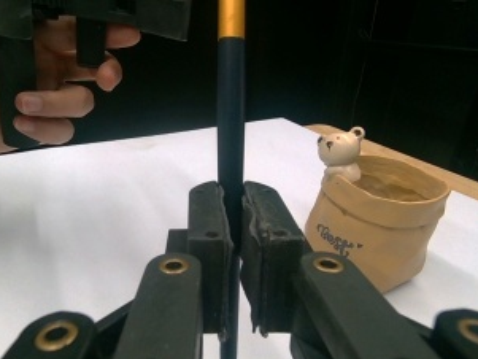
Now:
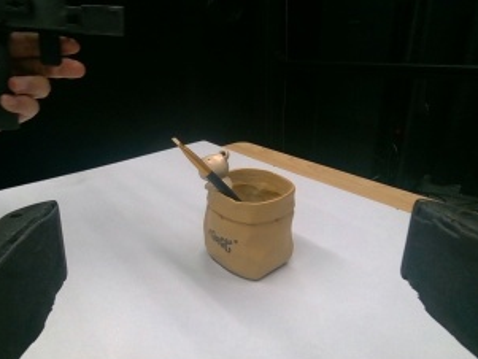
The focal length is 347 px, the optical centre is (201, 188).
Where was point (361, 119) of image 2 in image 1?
[445, 114]
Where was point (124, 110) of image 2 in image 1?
[189, 77]
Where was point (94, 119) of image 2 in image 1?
[158, 84]
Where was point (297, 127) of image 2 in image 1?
[368, 116]
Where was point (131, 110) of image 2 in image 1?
[196, 77]
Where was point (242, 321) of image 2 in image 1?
hidden
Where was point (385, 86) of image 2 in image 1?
out of view
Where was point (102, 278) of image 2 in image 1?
hidden
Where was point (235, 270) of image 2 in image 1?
hidden
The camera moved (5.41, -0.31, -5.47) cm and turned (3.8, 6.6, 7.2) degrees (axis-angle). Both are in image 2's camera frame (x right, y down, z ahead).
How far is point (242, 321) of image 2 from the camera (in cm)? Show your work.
Match in image 1: hidden, so can't triangulate
Estimated depth ≈ 26.0 cm
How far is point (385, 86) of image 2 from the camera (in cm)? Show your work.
Match in image 1: out of view, so can't triangulate
Estimated depth ≈ 140.9 cm
